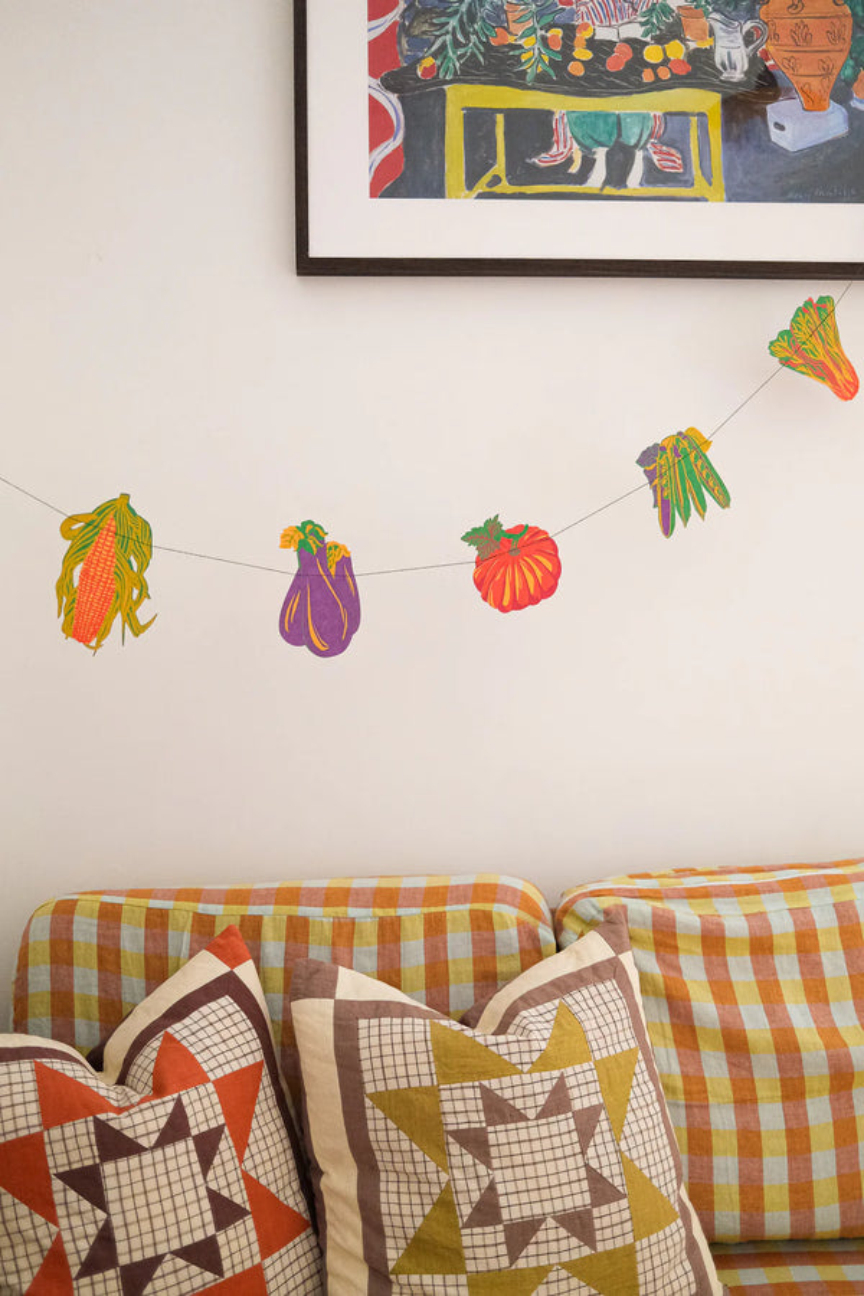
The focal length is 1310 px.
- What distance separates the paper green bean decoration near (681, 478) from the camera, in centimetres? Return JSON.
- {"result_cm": 184}
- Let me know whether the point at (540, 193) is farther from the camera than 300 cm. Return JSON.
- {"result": false}
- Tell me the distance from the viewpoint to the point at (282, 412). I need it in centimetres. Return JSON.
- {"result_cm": 188}
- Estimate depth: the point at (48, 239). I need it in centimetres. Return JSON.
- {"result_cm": 185}
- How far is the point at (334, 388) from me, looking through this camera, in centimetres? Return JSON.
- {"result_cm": 188}
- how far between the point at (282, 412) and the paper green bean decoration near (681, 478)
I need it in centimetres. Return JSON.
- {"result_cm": 57}
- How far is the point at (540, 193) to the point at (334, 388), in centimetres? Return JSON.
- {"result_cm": 40}
